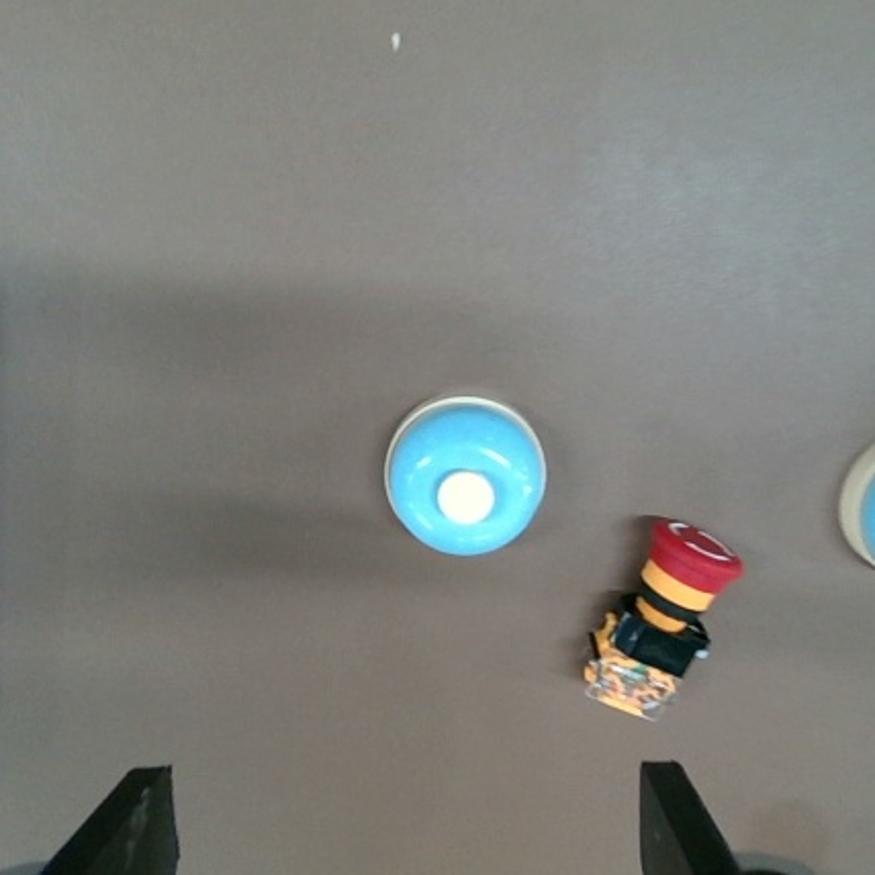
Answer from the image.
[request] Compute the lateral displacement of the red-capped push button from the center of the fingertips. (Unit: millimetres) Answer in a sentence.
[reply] Measured left/right from the fingertips, the red-capped push button sits 93 mm to the right.
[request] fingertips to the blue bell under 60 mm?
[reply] No
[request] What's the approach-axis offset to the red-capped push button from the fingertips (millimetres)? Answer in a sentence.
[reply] The axial distance from the jaws to the red-capped push button is 152 mm.
